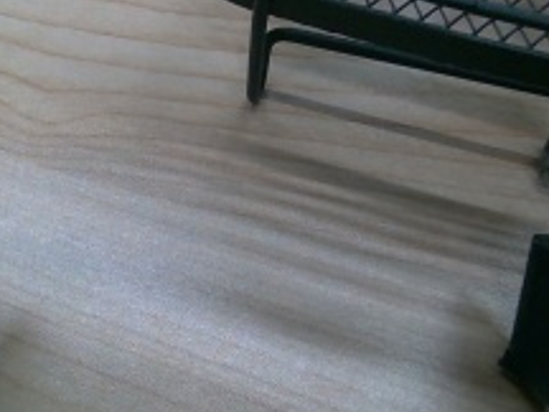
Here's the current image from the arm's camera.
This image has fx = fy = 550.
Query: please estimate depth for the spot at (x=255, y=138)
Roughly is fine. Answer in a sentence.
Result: In this image, the depth of the spot at (x=255, y=138) is roughly 12 cm.
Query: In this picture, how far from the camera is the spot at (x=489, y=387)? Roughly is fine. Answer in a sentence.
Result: Along the camera's viewing axis, the spot at (x=489, y=387) is 10 cm out.
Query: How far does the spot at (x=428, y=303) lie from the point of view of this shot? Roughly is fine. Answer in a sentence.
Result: The camera sees the spot at (x=428, y=303) at a depth of 11 cm.
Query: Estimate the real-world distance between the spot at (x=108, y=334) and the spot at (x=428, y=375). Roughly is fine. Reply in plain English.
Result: Straight-line distance, the spot at (x=108, y=334) to the spot at (x=428, y=375): 6 cm.
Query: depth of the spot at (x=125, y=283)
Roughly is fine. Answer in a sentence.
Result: The image puts the spot at (x=125, y=283) at a depth of 10 cm.
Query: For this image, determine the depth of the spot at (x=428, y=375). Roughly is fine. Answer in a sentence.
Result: The spot at (x=428, y=375) is at a depth of 10 cm.
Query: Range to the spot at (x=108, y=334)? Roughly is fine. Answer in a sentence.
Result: From the lens, the spot at (x=108, y=334) is about 10 cm away.
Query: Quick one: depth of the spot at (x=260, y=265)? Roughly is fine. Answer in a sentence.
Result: The z-distance from the camera to the spot at (x=260, y=265) is 10 cm.
